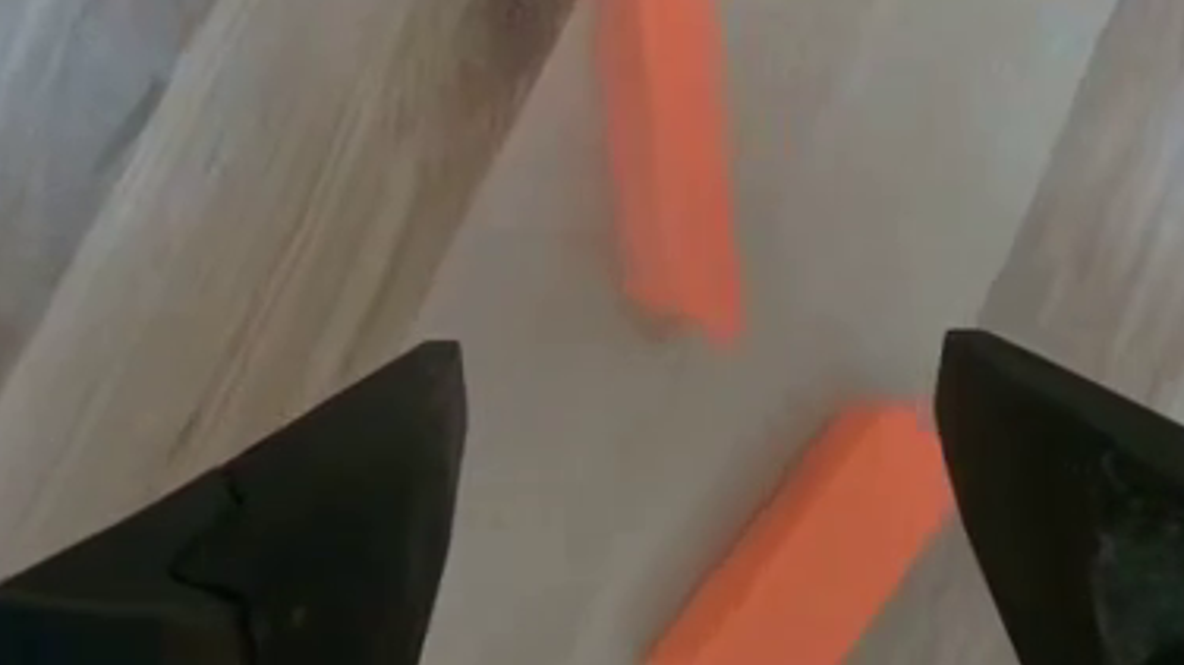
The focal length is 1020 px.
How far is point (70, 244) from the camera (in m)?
0.132
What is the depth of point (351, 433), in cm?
7.9
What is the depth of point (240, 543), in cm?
6.2
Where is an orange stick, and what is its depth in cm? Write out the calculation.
Location: (744, 663)
Opposite edges: (751, 526), (871, 618)
Apparent size = sqrt((871 - 751)^2 + (618 - 526)^2) = 151 px
Real size: about 2.4 cm
Depth = focal length * real size / apparent size = 1020 * 2.4 / 151 = 16.2 cm
